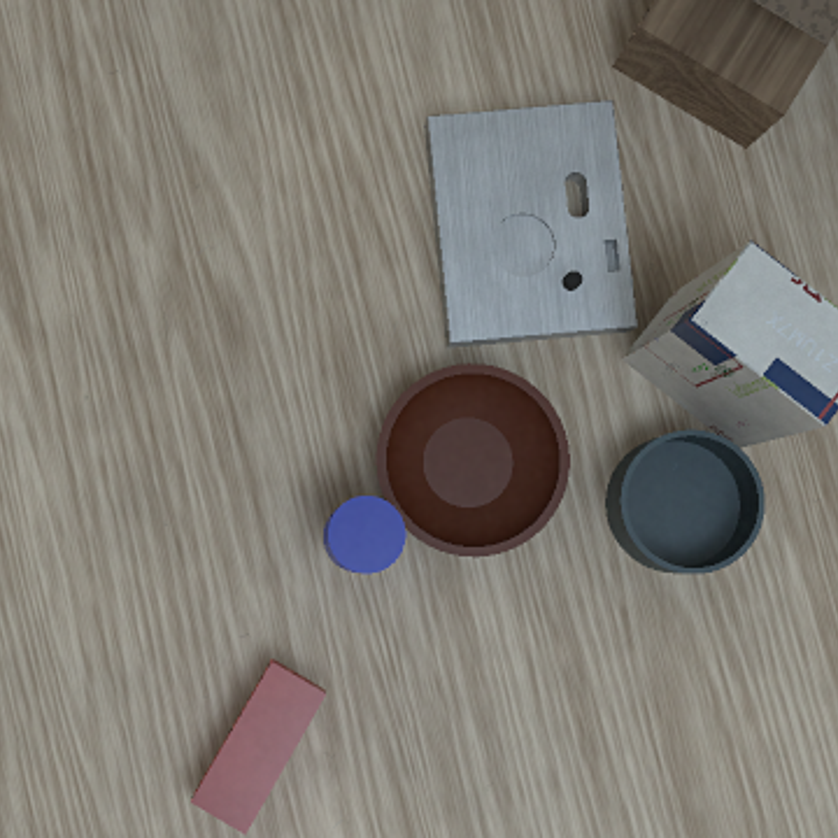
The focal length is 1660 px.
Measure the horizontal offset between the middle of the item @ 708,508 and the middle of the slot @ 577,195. 16 cm
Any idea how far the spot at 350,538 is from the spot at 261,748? 11 cm
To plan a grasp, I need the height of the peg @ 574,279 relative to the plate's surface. 1 cm
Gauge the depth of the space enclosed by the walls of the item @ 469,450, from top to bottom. 2 cm
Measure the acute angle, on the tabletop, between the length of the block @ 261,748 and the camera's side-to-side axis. 60 degrees
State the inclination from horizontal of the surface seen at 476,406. 35 degrees
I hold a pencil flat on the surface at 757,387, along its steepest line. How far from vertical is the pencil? 1 degree
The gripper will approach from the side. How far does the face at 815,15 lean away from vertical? 41 degrees
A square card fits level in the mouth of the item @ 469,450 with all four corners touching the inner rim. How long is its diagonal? 8 cm
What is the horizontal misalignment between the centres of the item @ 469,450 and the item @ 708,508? 10 cm
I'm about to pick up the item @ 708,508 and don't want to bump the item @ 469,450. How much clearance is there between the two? 2 cm
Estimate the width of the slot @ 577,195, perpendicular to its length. 1 cm
